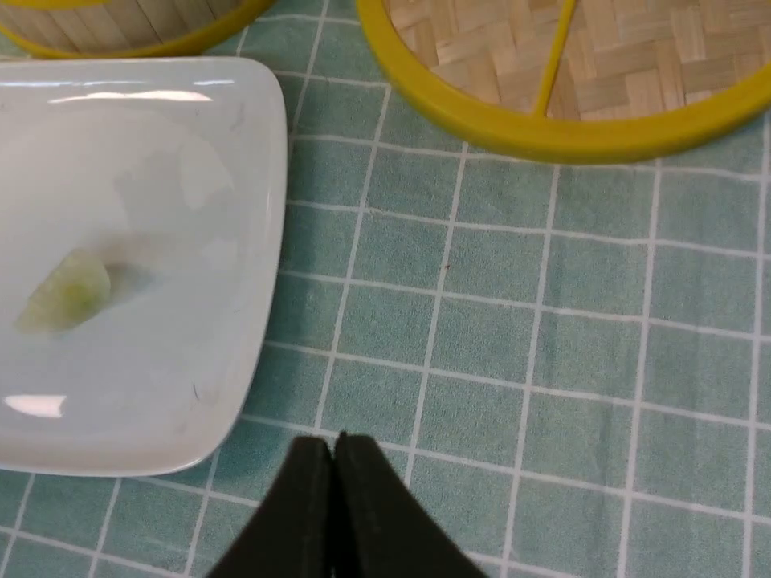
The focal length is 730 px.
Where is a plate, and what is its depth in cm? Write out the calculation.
Position in the image: (115, 157)
Edge pixels: (35, 471), (94, 61)
Size in the image = sqrt((94 - 35)^2 + (471 - 61)^2) = 414 px
Real size: about 24.0 cm
Distance = focal length * real size / size in the image = 730 * 24.0 / 414 = 42.3 cm
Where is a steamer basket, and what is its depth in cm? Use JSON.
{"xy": [61, 29], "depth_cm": 42.6}
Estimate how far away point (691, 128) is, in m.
0.349
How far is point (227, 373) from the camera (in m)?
0.371
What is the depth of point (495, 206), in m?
0.374
